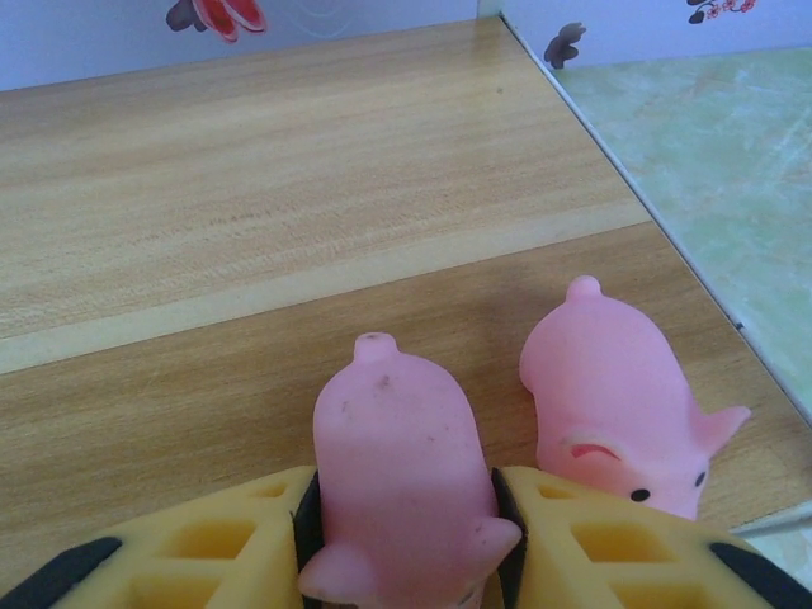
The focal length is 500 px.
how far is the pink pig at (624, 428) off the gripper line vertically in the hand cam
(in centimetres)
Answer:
I'd say 1.4 centimetres up.
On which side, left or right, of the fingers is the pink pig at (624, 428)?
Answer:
That's right.
